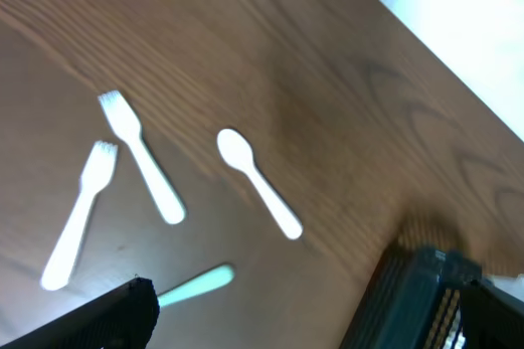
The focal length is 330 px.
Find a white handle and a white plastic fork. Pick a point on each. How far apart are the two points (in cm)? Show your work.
White handle: pixel (164, 195), depth: about 37.3 cm
White plastic fork: pixel (97, 174), depth: about 35.6 cm
Gap in the image plane: about 7.2 cm
Depth gap = 37.3 - 35.6 = 1.7 cm
Straight-line distance = sqrt(gap in the image plane^2 + depth gap^2) = sqrt(7.2^2 + 1.7^2) = 7.4 cm
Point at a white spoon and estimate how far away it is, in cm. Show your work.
Pixel: (235, 150)
Edge pixels: (222, 131), (294, 239)
Span in pixels = sqrt((294 - 222)^2 + (239 - 131)^2) = 130 px
Actual span: about 16.1 cm
Distance = focal length * actual span / span in pixels = 330 * 16.1 / 130 = 40.9 cm
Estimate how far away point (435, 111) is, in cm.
49.1
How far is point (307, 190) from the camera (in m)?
0.426
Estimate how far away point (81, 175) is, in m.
0.353
